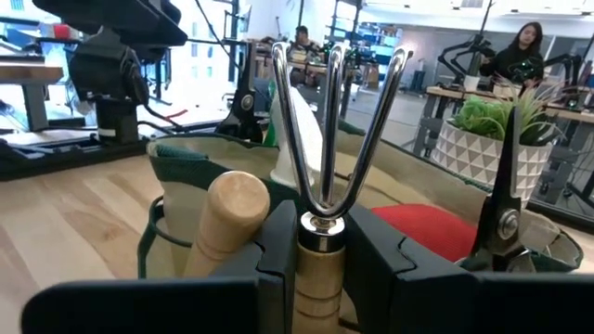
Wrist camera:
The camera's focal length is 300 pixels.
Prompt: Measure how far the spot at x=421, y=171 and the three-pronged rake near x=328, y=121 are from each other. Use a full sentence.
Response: The segment joining the spot at x=421, y=171 and the three-pronged rake near x=328, y=121 has a length of 12.1 cm.

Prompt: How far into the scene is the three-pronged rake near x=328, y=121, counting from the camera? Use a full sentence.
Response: The three-pronged rake near x=328, y=121 appears at a camera distance of 8.3 cm.

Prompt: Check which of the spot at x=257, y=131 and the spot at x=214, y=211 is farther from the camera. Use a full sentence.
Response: Between the spot at x=257, y=131 and the spot at x=214, y=211, the greater distance from the camera belongs to the spot at x=257, y=131.

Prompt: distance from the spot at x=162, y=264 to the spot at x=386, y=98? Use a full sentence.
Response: As the crow flies, the spot at x=162, y=264 to the spot at x=386, y=98 is 14.2 cm.

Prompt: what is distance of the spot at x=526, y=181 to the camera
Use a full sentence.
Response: Seen from the camera, the spot at x=526, y=181 lies at a depth of 37.0 cm.

